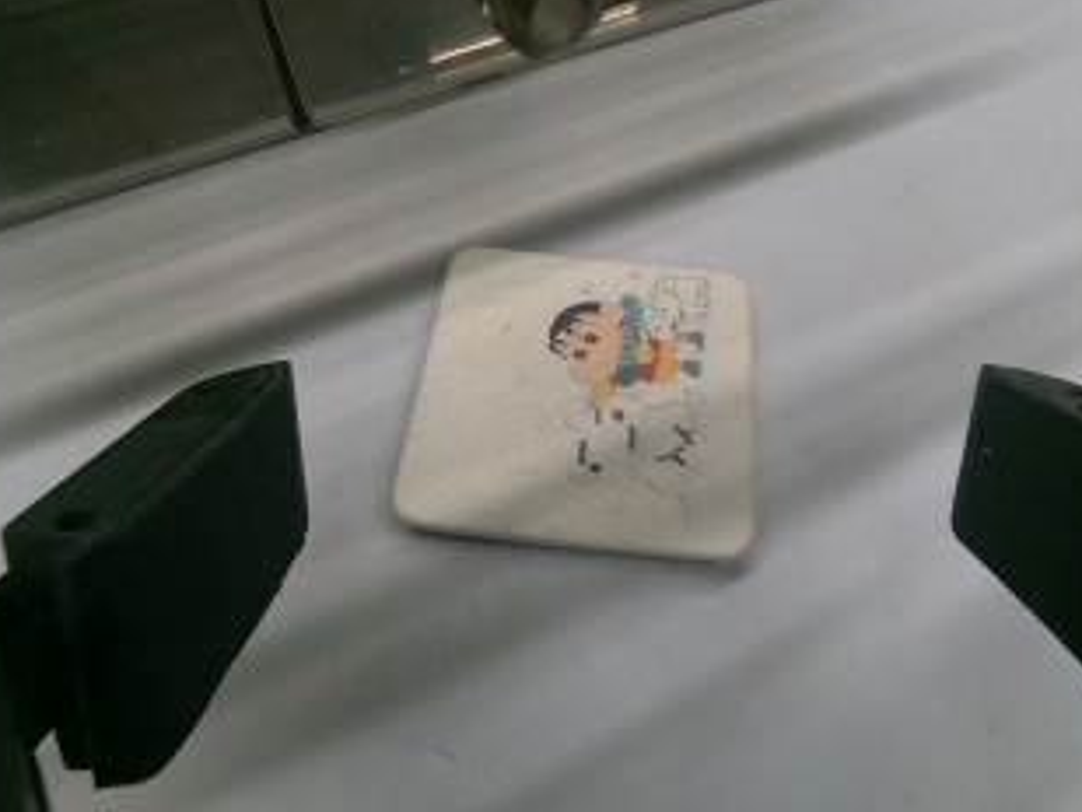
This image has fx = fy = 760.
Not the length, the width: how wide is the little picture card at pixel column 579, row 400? ~2.4 inches
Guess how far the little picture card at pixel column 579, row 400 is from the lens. ~5.3 inches
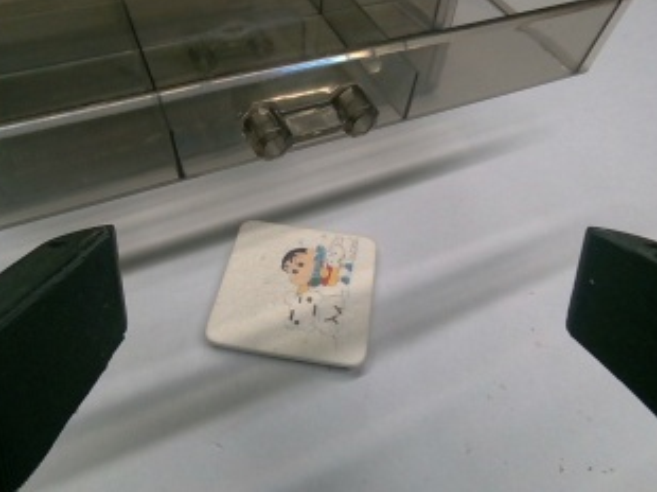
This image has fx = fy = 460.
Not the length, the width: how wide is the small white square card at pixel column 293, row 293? ~2.3 inches
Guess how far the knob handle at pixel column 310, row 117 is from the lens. ~4.8 inches
